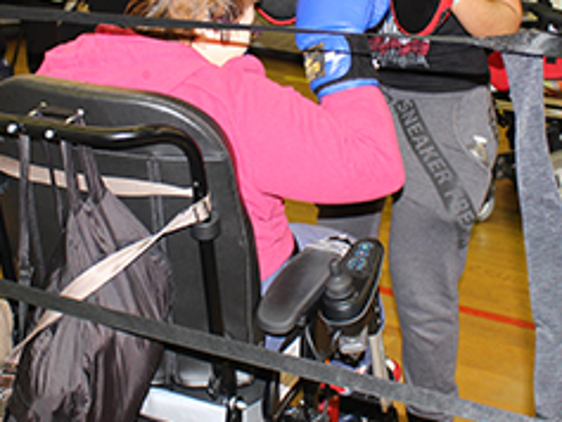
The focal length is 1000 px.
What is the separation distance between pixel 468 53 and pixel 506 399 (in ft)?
3.23

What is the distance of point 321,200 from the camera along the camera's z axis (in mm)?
1371

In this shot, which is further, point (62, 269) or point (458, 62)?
point (458, 62)

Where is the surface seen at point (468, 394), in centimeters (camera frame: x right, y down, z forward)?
(44, 43, 242)

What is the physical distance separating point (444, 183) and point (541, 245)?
0.85 meters

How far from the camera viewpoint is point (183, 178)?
4.10 ft

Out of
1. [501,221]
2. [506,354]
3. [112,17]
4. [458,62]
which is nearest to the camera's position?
[112,17]

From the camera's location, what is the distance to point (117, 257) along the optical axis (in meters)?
1.20

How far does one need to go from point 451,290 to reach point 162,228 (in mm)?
754

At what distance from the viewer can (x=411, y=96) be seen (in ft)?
5.77

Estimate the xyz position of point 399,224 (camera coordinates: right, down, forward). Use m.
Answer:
(0.22, 0.02, 1.84)

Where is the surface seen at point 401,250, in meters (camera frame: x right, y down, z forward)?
(0.22, 0.07, 1.84)

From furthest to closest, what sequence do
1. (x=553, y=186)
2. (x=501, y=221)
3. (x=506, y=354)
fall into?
(x=501, y=221) > (x=506, y=354) > (x=553, y=186)

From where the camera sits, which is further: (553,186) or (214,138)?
(214,138)

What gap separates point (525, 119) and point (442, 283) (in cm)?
95

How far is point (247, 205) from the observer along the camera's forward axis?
1422mm

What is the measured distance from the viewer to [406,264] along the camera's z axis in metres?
1.85

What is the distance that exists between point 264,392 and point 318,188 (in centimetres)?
33

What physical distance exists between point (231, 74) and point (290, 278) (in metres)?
0.29

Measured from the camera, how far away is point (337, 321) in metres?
1.36

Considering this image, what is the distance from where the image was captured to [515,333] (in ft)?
8.98

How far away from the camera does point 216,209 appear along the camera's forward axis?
125 cm

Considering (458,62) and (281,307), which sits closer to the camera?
(281,307)
